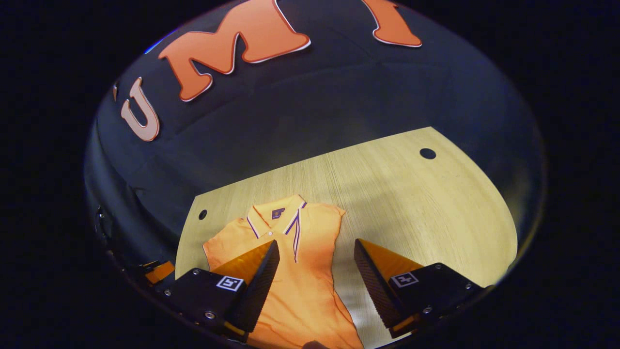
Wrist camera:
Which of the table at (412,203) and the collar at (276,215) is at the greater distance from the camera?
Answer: The collar.
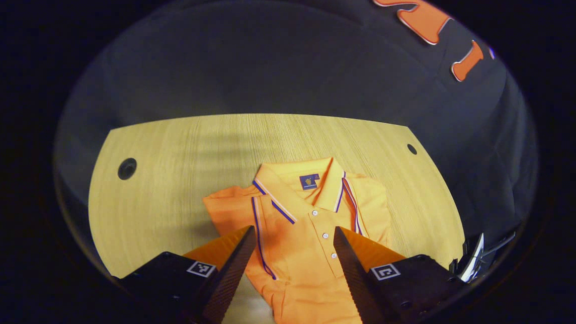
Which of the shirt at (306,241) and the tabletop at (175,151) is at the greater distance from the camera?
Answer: The tabletop.
